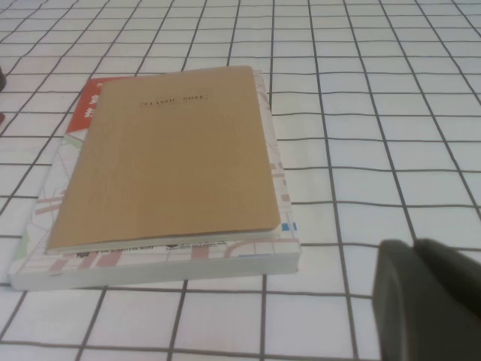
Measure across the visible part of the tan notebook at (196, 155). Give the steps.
Real size ~ 14.3 cm
Edges: (76, 165), (266, 150)
Apparent size = sqrt((266 - 76)**2 + (165 - 150)**2) = 191 px
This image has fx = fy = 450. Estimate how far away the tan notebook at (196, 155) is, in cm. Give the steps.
Depth = focal length * real size / apparent size = 450 * 14.3 / 191 = 33.7 cm
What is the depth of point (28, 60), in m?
0.550
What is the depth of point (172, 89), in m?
0.421
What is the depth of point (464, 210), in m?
0.322
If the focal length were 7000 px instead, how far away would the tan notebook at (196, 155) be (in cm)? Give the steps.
Depth = focal length * real size / apparent size = 7000 * 14.3 / 191 = 524.1 cm
